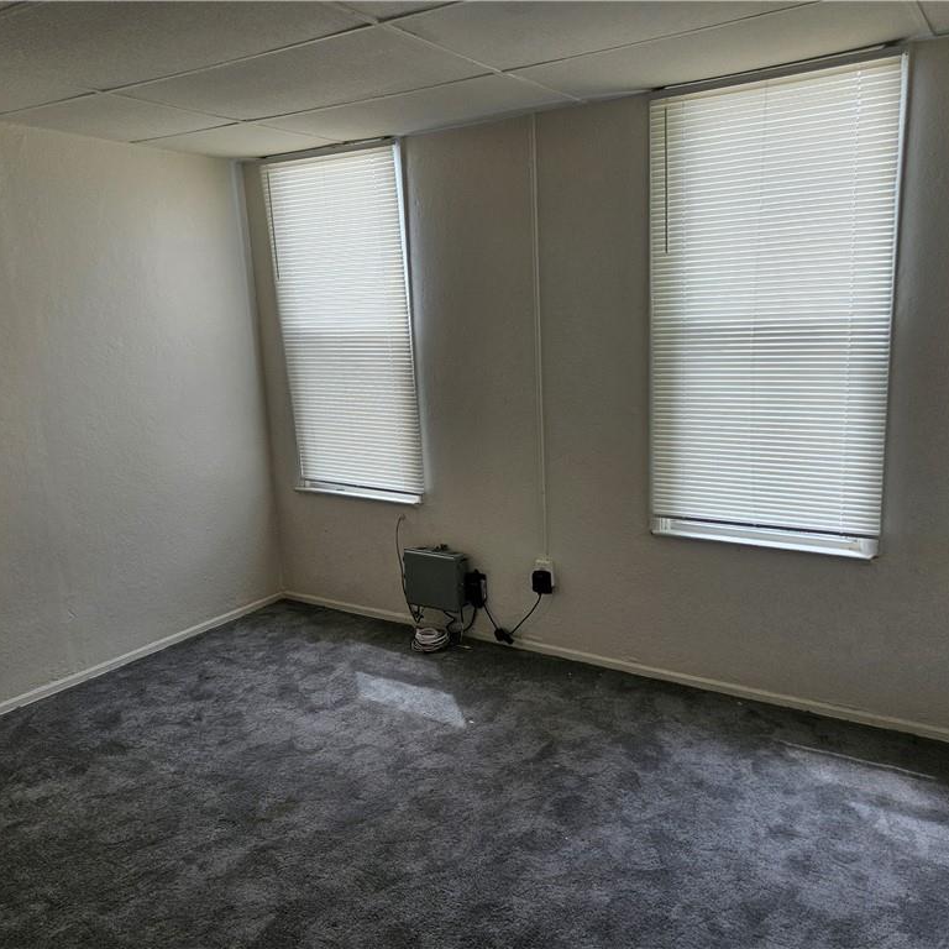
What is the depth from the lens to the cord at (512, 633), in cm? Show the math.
Edge pixels: (536, 587), (497, 642)
True size across the line of sight: about 30.4 cm
Size in pixels = sqrt((536 - 497)^2 + (642 - 587)^2) = 67 px
Focal length: about 840 px
Distance = focal length * true size / size in pixels = 840 * 30.4 / 67 = 381.1 cm
